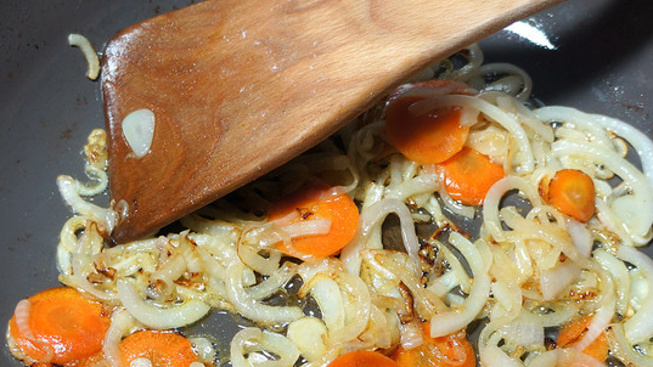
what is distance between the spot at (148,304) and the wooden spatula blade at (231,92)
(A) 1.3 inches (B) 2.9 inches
(B) 2.9 inches
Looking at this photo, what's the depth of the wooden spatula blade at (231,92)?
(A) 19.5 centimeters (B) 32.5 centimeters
(B) 32.5 centimeters
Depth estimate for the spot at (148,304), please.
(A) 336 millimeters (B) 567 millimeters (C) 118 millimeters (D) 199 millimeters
(A) 336 millimeters
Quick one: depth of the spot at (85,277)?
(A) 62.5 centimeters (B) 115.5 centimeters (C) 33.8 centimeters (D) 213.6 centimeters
(C) 33.8 centimeters
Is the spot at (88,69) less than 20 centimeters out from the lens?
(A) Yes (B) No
(B) No
